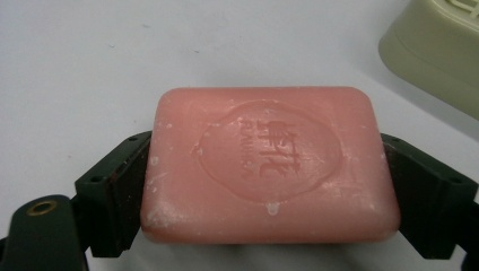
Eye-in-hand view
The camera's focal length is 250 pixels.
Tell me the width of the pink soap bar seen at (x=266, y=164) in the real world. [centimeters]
The true width of the pink soap bar seen at (x=266, y=164) is 4.7 cm.

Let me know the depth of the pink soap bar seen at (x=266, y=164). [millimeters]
Relative to the camera, the pink soap bar seen at (x=266, y=164) sits at a depth of 69 mm.

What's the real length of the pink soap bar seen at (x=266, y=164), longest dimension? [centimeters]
The maximum extent of the pink soap bar seen at (x=266, y=164) is roughly 7.0 cm.

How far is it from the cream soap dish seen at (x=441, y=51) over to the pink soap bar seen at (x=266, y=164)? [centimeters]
The actual distance between the cream soap dish seen at (x=441, y=51) and the pink soap bar seen at (x=266, y=164) is close to 9.6 cm.

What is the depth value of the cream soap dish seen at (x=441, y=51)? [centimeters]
The camera is separated from the cream soap dish seen at (x=441, y=51) by 10.4 cm.

